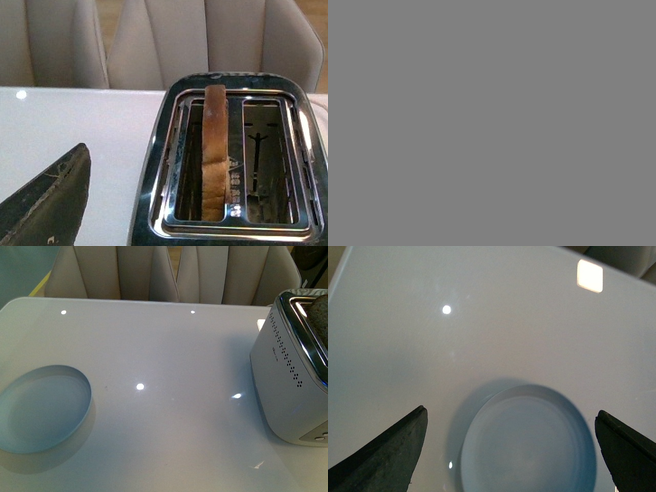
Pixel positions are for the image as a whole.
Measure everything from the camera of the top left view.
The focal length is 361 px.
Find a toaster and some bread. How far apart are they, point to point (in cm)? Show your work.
Toaster: pixel (235, 174), depth ≈ 28.7 cm
Bread: pixel (215, 151), depth ≈ 27.2 cm
Gap across the image ≈ 2.7 cm
Depth gap = 28.7 − 27.2 = 1.5 cm
Total distance = √(gap across the image² + depth gap²) = √(2.7² + 1.5²) = 3.1 cm
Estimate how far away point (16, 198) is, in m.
0.075
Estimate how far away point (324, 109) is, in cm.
66.3
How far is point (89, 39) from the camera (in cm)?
77.7
